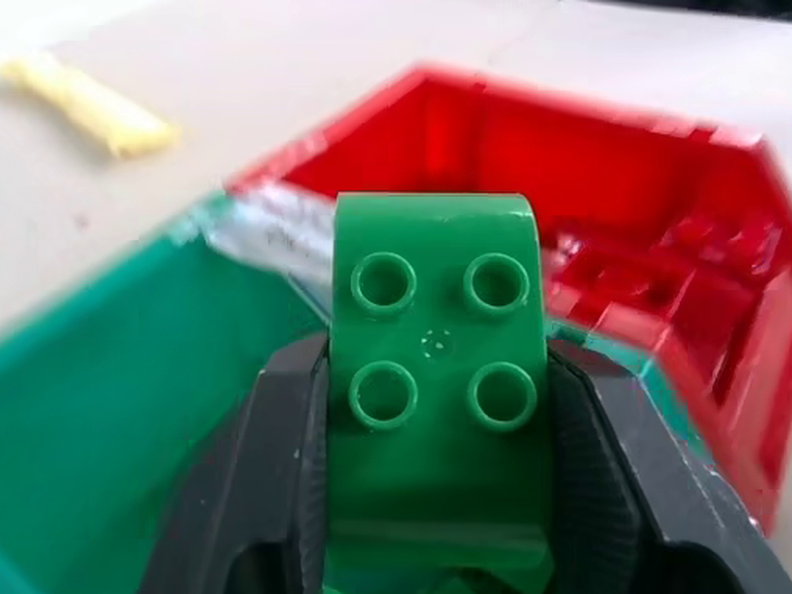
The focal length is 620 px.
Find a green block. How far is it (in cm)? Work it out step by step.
Pixel: (438, 357)
Edge pixels: (438, 197), (438, 565)
Apparent size = 565 - 197 = 368 px
Physical size ≈ 5.5 cm
Distance from the camera = focal length × physical size / apparent size = 620 × 5.5 / 368 = 9.3 cm
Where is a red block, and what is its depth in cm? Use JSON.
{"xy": [680, 248], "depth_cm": 23.0}
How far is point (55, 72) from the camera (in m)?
0.492
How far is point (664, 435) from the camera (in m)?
0.067
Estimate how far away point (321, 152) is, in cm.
23.6
